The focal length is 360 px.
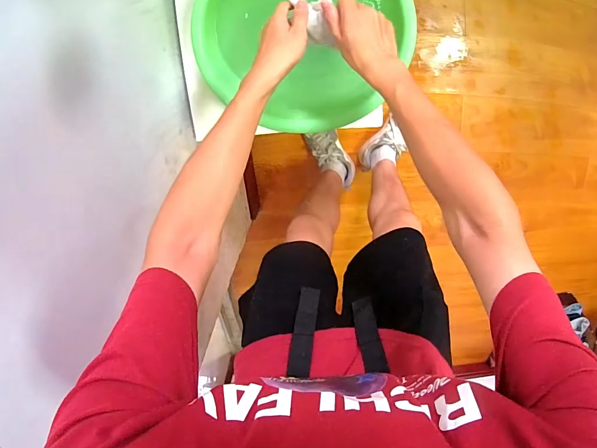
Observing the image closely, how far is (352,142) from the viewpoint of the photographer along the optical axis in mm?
1107

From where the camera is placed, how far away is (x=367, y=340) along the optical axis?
0.488 metres

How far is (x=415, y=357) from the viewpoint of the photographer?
1.509 feet

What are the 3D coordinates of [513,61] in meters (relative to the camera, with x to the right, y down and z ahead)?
(0.658, -0.512, 0.880)

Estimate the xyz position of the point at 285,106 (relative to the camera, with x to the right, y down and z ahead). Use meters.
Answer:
(-0.022, -0.195, 0.572)

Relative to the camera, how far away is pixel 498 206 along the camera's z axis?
0.280 m

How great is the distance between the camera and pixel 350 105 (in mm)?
574

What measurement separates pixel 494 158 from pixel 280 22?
3.208 ft

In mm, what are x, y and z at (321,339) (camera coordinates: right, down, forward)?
(33, 167, 501)

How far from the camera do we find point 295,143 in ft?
3.699

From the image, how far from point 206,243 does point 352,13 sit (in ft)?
1.091

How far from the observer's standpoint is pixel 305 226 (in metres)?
0.716

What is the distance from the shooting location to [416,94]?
0.371 m

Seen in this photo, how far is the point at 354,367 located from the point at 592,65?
3.738 feet

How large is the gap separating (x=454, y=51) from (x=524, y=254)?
35.30 inches

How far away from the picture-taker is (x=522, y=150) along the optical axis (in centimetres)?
104.3

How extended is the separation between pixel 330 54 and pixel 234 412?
55.7 centimetres

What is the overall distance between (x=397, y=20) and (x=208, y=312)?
0.703 meters
